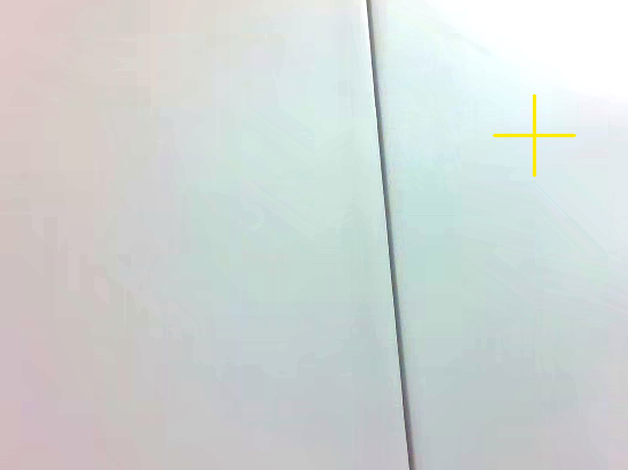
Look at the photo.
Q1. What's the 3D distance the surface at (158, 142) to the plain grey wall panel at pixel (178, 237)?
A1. around 5.8 cm

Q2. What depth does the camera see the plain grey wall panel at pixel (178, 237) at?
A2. around 39.3 cm

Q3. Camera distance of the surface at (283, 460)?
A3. around 38.0 cm

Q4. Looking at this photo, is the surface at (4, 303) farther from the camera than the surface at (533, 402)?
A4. no

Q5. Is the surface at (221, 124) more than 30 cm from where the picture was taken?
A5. yes

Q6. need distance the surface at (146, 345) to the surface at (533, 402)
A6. around 27.1 cm

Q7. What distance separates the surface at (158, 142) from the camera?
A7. around 40.7 cm

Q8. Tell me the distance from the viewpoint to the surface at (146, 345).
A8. around 36.5 cm

